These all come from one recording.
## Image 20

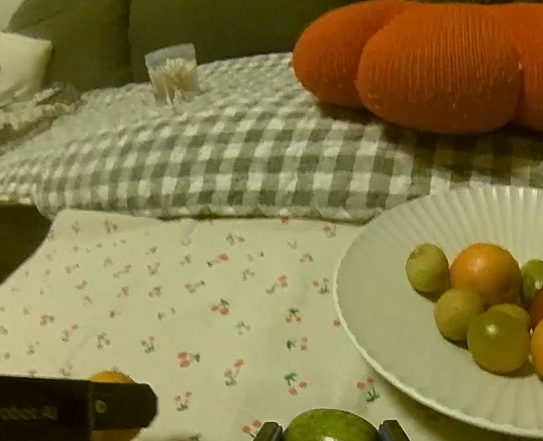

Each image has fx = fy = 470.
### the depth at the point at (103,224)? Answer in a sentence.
The distance from the camera to the point at (103,224) is 0.463 m.

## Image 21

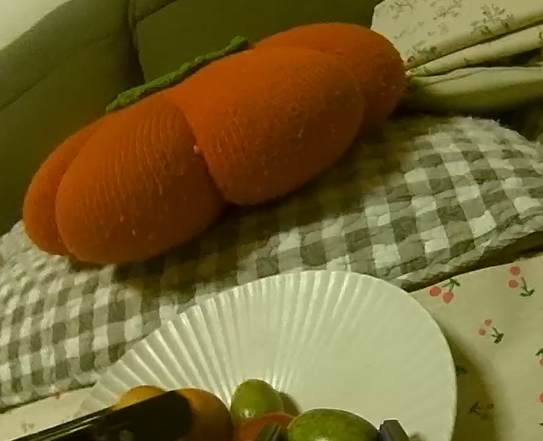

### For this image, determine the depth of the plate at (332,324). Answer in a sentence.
From where the picture was taken, the plate at (332,324) is about 0.238 m away.

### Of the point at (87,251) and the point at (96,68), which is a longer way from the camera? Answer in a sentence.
When the point at (87,251) and the point at (96,68) are compared by camera distance, the farther is the point at (96,68).

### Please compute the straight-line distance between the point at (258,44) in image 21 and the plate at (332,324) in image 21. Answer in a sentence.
distance from the point at (258,44) in image 21 to the plate at (332,324) in image 21 is roughly 0.256 m

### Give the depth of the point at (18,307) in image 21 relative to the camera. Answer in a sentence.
Measured from the camera, the point at (18,307) in image 21 is 0.390 m away.

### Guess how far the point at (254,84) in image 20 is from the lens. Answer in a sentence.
The point at (254,84) in image 20 appears at a camera distance of 0.635 m.

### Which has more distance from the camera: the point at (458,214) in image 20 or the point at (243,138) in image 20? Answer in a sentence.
Comparing the point at (458,214) in image 20 and the point at (243,138) in image 20, the more distant object is the point at (243,138) in image 20.

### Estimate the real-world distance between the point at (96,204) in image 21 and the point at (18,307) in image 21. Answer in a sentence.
The estimated distance from the point at (18,307) in image 21 to the point at (96,204) in image 21 is 0.166 m.

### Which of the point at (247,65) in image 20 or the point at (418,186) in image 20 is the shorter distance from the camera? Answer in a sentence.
For the point at (247,65) in image 20 versus the point at (418,186) in image 20, closer to the camera is the point at (418,186) in image 20.

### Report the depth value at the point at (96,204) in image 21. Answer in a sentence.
Relative to the camera, the point at (96,204) in image 21 sits at a depth of 0.308 m.

